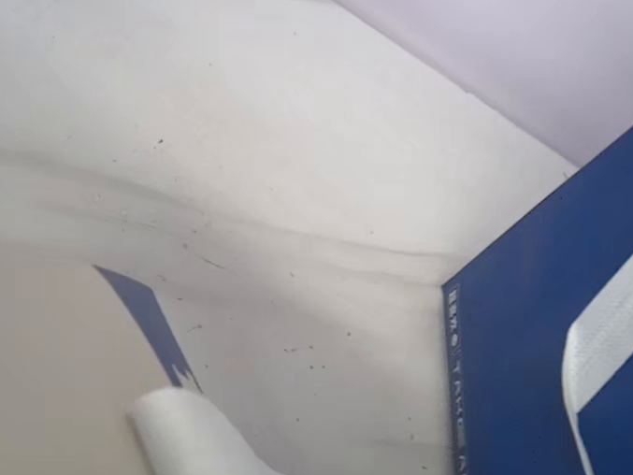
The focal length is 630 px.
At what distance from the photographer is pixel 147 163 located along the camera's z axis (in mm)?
408

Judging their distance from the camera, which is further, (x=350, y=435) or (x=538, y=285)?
(x=350, y=435)

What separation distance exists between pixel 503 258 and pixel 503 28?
9.50 inches

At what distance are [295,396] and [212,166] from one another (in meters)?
0.157

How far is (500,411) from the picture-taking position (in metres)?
0.314

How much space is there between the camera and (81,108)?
0.417 m

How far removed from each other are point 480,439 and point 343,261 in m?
0.140

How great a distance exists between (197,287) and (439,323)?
0.156 m

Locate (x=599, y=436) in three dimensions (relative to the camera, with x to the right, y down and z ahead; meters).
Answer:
(0.111, 0.074, 0.249)

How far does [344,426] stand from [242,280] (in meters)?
0.102

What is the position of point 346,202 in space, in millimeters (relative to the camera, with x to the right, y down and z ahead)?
(19, -20, 441)

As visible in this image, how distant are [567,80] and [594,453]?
0.348 m

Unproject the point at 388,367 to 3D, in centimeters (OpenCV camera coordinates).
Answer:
(4.3, 7.5, 37.8)

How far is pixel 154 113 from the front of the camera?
434 millimetres

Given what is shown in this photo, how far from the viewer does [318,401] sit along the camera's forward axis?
351 millimetres

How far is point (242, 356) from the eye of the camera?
35.2 centimetres

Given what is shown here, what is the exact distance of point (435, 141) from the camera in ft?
1.640

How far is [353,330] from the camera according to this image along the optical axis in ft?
1.261

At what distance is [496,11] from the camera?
52.7 cm
